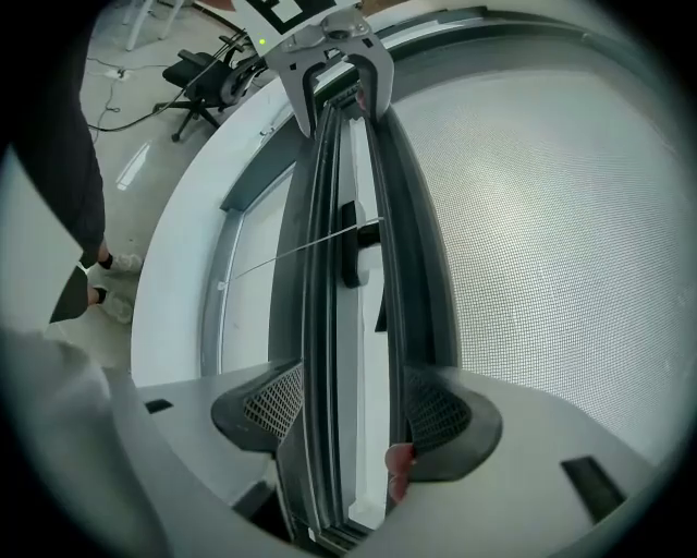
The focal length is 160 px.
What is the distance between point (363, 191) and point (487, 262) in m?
0.18

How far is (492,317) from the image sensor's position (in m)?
0.12

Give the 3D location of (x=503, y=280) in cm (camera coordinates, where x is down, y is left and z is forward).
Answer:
(0.1, -14.0, 12.0)

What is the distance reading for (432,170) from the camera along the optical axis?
0.18 meters

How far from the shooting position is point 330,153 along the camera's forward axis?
7.99 inches

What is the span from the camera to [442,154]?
0.566 ft

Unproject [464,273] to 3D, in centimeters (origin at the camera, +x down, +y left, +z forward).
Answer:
(-0.6, -11.0, 14.2)

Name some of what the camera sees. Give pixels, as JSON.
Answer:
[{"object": "bar", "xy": [321, 274]}, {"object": "office chair", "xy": [211, 73]}]

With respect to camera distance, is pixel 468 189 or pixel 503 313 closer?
pixel 503 313

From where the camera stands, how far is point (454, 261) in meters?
0.15

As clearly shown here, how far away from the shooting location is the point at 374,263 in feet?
0.59

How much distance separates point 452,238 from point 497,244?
0.150 feet

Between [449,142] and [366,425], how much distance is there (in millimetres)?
383

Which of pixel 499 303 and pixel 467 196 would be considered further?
pixel 467 196

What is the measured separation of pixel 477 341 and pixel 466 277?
6.1 centimetres

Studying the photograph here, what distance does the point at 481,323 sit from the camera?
0.12 m

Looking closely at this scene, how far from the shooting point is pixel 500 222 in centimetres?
12.8
